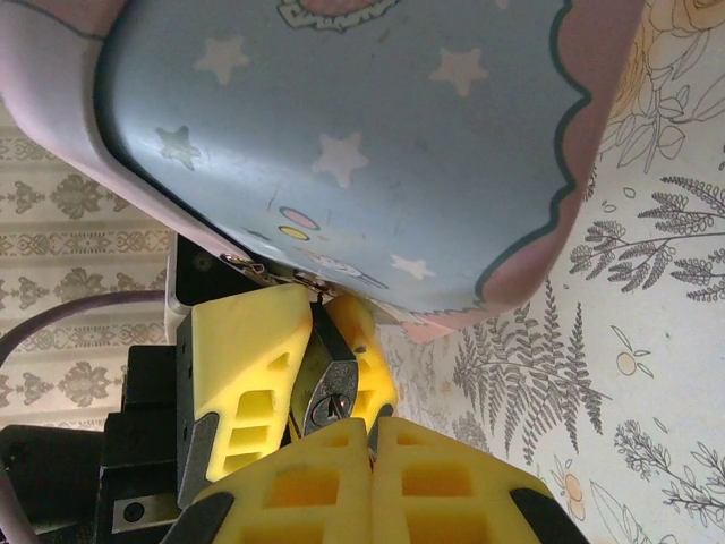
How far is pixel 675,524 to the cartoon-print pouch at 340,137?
15.7 cm
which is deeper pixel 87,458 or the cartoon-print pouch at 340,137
Pixel 87,458
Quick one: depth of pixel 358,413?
13.0 cm
